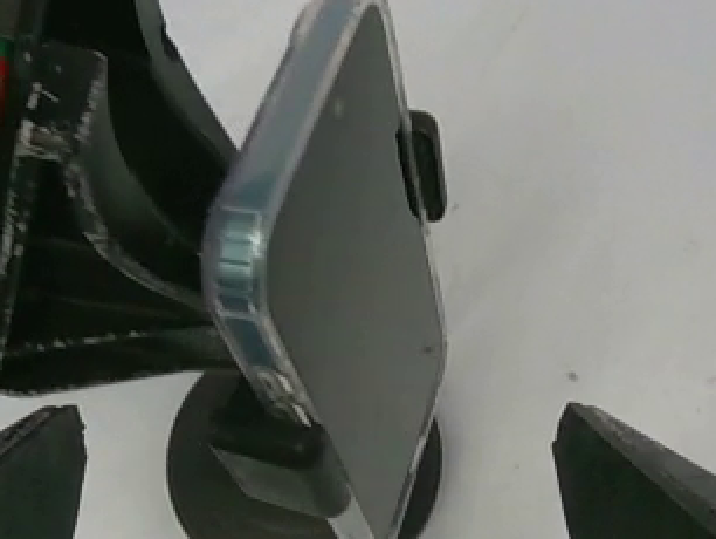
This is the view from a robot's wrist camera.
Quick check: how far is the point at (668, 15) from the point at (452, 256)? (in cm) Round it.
18 centimetres
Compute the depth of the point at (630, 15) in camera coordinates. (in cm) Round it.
48 centimetres
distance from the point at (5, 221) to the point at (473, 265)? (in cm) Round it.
27 centimetres
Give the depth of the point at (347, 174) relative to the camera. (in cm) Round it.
19 centimetres
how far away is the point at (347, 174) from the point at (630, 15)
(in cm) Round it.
33 centimetres
